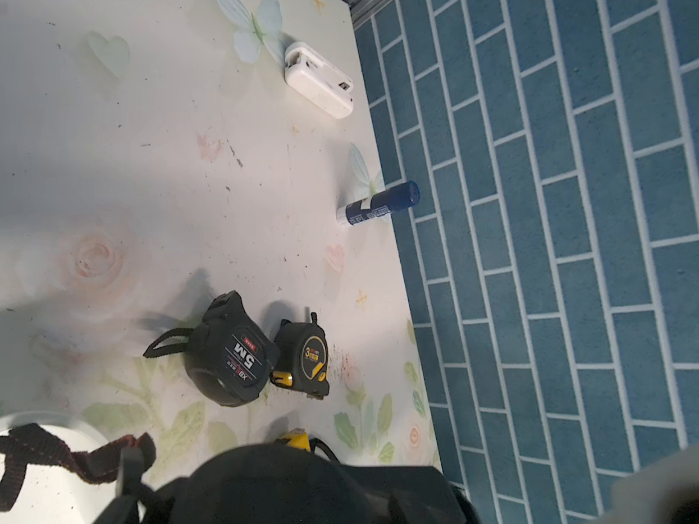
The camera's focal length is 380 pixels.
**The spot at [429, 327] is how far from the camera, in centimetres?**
64.2cm

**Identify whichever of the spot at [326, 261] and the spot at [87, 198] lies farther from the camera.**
The spot at [326, 261]

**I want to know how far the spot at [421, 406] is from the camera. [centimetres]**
59.1cm

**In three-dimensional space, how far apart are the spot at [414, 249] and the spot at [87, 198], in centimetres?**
48.9cm

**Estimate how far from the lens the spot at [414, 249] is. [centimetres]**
63.7cm

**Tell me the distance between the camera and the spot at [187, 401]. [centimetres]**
27.5cm

